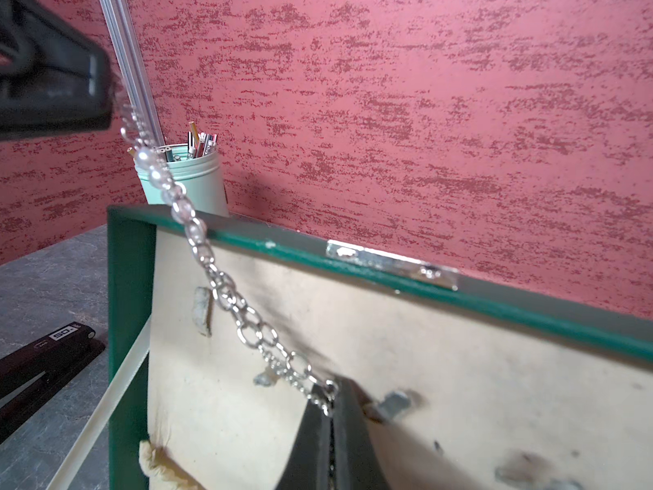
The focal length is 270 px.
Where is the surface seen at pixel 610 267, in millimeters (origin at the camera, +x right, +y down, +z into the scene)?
(356, 26, 340)

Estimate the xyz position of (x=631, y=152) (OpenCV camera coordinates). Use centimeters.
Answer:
(32.4, -9.2, 28.6)

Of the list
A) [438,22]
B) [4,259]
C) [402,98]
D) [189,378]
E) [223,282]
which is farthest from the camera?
[4,259]

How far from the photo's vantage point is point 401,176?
0.415 m

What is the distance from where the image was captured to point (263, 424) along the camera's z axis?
115mm

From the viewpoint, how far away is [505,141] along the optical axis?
1.095 ft

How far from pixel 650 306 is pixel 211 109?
2.406ft

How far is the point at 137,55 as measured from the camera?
56.1 centimetres

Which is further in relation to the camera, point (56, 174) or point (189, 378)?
point (56, 174)

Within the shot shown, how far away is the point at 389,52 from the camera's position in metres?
0.349

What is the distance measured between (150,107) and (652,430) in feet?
2.582

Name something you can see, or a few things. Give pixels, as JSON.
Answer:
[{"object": "silvery jewelry chain", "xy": [238, 305]}]

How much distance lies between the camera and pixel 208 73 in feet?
1.649

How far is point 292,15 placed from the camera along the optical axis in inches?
15.20

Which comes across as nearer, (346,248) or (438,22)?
(346,248)

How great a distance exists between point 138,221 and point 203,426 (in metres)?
0.093

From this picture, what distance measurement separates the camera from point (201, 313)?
11.7 centimetres

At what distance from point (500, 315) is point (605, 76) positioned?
1.195ft
